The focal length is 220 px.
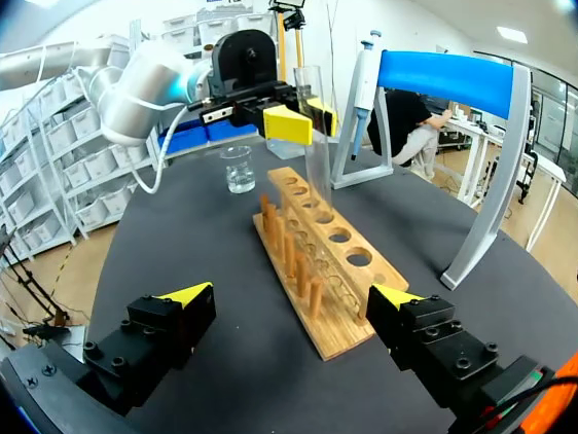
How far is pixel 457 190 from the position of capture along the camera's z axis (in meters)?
1.75

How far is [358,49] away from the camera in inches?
81.93

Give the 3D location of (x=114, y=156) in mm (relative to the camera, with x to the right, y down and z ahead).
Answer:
(-1596, -531, 1450)

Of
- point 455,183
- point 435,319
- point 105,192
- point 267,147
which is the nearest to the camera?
point 435,319

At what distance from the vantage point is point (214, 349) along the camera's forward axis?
0.19 m

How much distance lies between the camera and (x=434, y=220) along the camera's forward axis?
1.024 ft

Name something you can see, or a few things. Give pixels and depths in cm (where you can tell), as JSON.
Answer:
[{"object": "test tube", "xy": [315, 124], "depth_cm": 15.6}, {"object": "rack", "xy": [330, 251], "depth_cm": 17.5}, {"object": "pipette", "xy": [360, 88], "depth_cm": 28.1}, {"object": "glass beaker", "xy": [237, 168]}, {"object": "blue stand", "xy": [452, 71], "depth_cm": 16.2}]

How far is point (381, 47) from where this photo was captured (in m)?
0.24

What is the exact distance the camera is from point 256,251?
30.2 cm

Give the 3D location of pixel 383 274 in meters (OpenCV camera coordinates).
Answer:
(0.070, 0.043, 0.148)

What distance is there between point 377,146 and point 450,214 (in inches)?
52.80

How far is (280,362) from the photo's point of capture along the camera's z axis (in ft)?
0.57

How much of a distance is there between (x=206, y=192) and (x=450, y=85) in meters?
0.49

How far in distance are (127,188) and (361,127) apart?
6.971ft

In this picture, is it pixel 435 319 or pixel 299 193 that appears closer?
pixel 435 319

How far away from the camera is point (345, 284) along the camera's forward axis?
22.5 cm

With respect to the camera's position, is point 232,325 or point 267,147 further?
point 267,147

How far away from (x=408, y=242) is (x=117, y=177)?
2474mm
